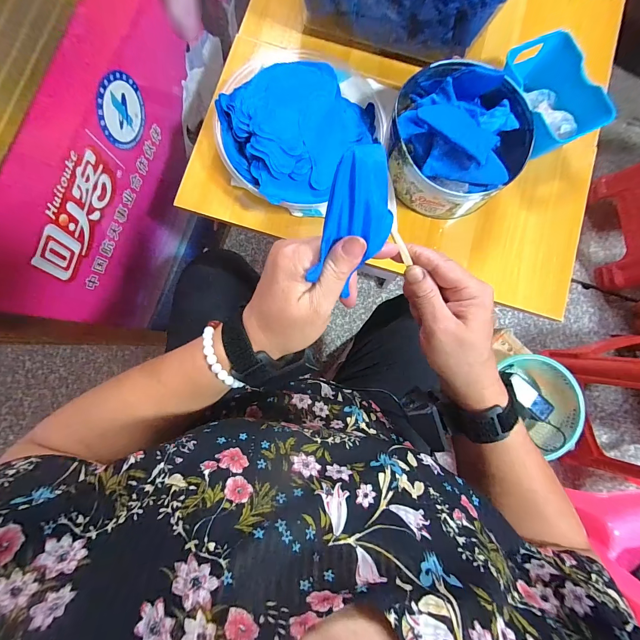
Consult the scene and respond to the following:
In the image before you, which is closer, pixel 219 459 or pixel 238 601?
pixel 238 601

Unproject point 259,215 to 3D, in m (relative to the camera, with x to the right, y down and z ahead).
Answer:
(-0.092, -0.158, 0.462)

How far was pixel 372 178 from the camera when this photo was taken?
0.679ft

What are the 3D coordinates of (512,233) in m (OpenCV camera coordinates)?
(0.295, -0.132, 0.470)

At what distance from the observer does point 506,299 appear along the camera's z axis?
456 millimetres

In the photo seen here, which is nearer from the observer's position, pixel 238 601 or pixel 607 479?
pixel 238 601

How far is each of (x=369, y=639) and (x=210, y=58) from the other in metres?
0.78

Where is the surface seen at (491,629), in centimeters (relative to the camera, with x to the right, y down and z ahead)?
(8.9, 15.9, 15.8)

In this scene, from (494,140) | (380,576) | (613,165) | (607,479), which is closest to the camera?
(380,576)

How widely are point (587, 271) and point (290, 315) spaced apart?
1158mm

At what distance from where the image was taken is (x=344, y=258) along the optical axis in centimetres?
21.4

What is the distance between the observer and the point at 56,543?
0.518 feet

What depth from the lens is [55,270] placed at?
1.297 ft

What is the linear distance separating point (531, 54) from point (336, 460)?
2.015 feet

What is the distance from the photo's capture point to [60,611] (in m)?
0.14

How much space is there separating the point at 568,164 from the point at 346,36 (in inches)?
15.61

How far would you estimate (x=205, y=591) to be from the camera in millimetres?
145

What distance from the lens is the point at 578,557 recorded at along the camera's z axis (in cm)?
26.0

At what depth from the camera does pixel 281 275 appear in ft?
0.72

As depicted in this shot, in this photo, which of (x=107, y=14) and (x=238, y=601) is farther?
(x=107, y=14)

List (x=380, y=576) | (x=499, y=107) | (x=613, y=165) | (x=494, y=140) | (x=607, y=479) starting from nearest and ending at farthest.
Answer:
1. (x=380, y=576)
2. (x=494, y=140)
3. (x=499, y=107)
4. (x=607, y=479)
5. (x=613, y=165)

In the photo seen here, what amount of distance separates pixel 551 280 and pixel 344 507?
0.47 metres

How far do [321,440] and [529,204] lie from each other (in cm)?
48.4
